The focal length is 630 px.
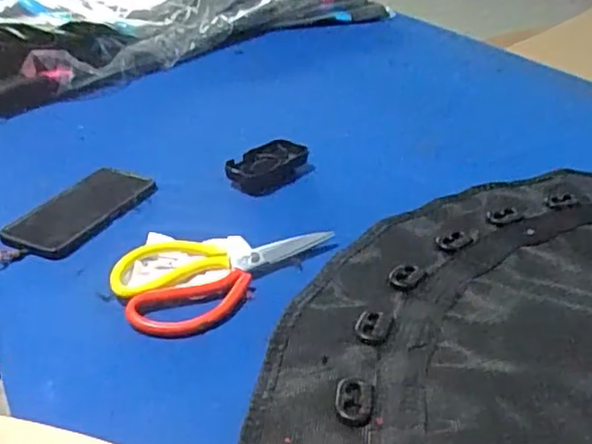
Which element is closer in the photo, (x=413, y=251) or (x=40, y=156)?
(x=413, y=251)

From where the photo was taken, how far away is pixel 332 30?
1.354 meters

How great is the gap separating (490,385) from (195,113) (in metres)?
0.710

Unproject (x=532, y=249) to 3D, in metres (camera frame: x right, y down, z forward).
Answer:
(0.237, 0.028, 0.630)

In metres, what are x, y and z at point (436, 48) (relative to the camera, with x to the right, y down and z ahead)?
(0.271, -0.335, 1.212)

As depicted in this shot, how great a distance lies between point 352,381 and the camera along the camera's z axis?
466 mm

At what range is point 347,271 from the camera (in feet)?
1.941

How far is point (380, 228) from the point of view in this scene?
65.4 cm

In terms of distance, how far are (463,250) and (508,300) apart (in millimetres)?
80

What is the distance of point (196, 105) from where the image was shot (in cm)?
103.8

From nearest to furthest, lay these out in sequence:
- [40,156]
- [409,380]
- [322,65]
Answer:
[409,380]
[40,156]
[322,65]

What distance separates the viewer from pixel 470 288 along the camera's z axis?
0.568 m

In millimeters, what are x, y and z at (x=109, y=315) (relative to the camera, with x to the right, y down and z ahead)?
(-161, 81, 541)

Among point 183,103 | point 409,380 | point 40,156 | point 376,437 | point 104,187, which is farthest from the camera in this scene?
point 183,103

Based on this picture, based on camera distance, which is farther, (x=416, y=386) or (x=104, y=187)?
(x=104, y=187)

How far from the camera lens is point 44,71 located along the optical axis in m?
0.942

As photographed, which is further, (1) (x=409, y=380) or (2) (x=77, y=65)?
(2) (x=77, y=65)

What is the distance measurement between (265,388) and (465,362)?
15.6 centimetres

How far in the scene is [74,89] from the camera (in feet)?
3.142

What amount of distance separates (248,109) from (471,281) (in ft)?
1.963

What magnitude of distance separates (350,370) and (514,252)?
0.243 m

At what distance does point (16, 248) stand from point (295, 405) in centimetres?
33.3

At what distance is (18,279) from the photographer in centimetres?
57.3
